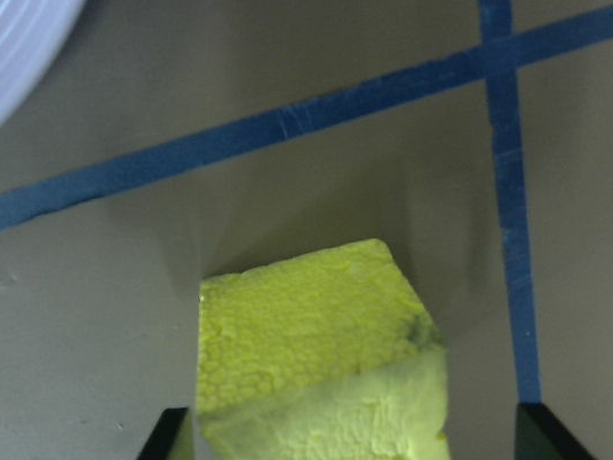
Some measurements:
1. How far into the scene is the point at (x=54, y=26), counting from the camera? (in cm) No need to be exact. Format: JSON
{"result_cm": 11}
2. Estimate the distance from the camera to the block @ (x=317, y=377). (in cm) No need to be exact. Format: JSON
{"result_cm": 12}
3. What's the camera depth reading for the point at (x=474, y=18)? (in cm) No need to be exact. Format: JSON
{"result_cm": 15}
4. How far do you reckon the block @ (x=317, y=377) is from the point at (x=336, y=198)? (in cm) No need to be exact. Format: JSON
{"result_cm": 6}
5. Give the depth of the point at (x=98, y=103) relative to the camera. (in cm) No need to be exact. Format: JSON
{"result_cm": 14}
6. Guess how far the point at (x=353, y=224) is from the lens. (in cm) No need to be exact. Format: JSON
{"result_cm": 17}
7. Tell me the distance from the camera to the point at (x=206, y=143). (in cm) No need to be exact. Format: JSON
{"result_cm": 15}
